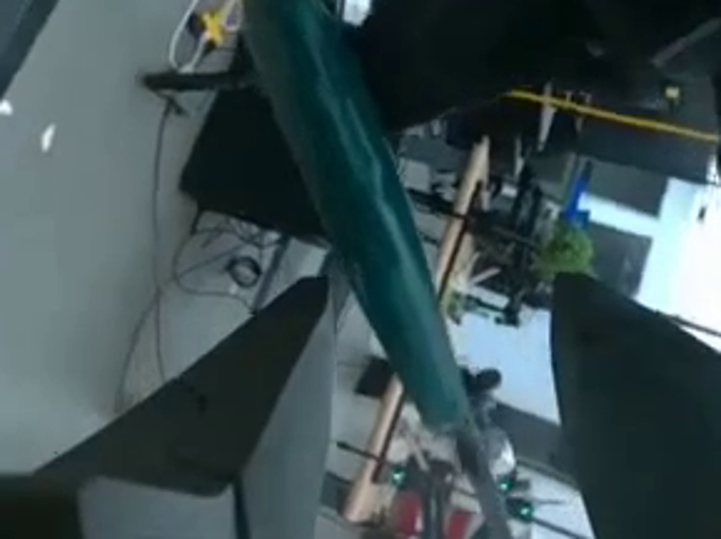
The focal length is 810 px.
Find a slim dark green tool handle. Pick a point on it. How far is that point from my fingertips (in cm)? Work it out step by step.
Where the fingertips would meet: pixel (448, 307), depth ≈ 10.9 cm
Slim dark green tool handle: pixel (303, 53), depth ≈ 15.4 cm
Ahead = object depth - fingertip depth = 15.4 - 10.9 = 4.5 cm
Right of the fingertips ≈ -2.3 cm
Down from the fingertips ≈ -4.1 cm
Straight-line distance = √(ahead² + right² + down²) = √(4.5² + (-2.3)² + (-4.1)²) = 6.5 cm
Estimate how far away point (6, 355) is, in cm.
196.2
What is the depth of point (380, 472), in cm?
243.3
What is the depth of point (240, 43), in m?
2.542
